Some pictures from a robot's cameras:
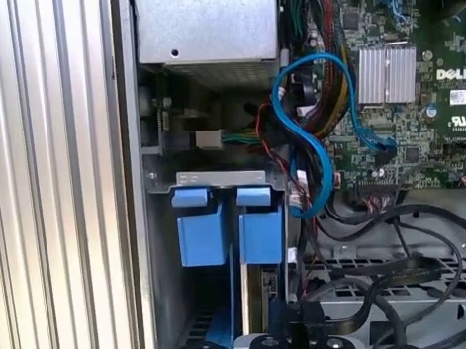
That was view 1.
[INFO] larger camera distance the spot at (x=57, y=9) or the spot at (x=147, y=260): spot at (x=57, y=9)
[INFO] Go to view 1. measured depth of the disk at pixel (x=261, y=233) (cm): 19.3
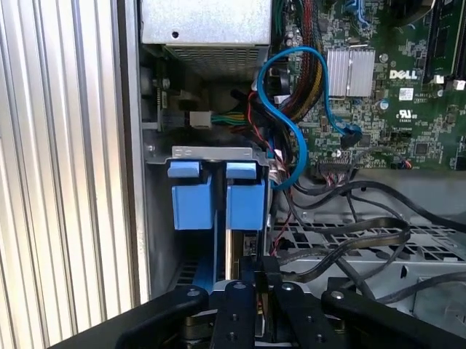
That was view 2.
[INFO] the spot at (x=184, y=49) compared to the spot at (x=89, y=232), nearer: spot at (x=184, y=49)
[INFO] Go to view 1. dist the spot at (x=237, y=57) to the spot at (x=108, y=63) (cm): 21.4
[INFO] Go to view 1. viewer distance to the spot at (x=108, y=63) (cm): 35.5
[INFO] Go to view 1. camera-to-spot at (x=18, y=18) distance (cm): 35.5
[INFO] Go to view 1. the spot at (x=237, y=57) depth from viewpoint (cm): 17.7
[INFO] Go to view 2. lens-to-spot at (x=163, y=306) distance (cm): 9.9
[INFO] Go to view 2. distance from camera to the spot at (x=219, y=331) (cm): 8.2
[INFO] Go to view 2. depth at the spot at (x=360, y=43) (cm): 26.6
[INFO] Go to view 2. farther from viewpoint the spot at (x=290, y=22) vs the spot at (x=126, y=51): spot at (x=290, y=22)
